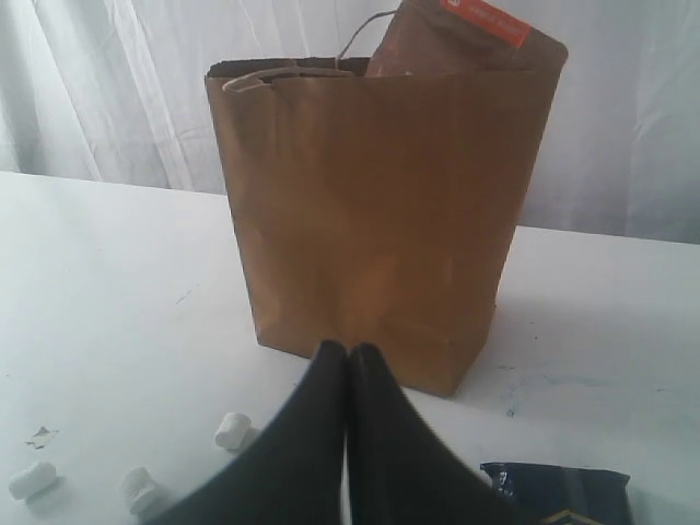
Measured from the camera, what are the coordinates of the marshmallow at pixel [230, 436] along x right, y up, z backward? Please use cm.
-10.2, -16.8, -46.4
